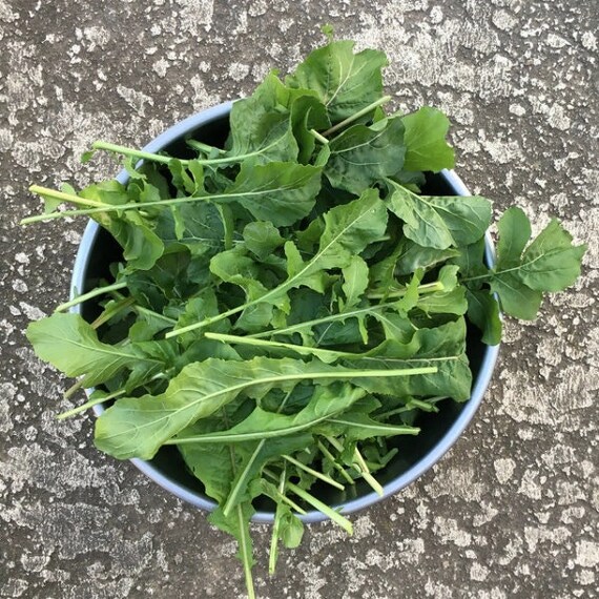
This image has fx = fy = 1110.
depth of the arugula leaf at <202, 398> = 642 mm.
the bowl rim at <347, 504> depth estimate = 720 mm.
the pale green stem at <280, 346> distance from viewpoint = 656 mm.
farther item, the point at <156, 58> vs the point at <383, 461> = The point at <156, 58>.
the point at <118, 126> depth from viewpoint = 877 mm.
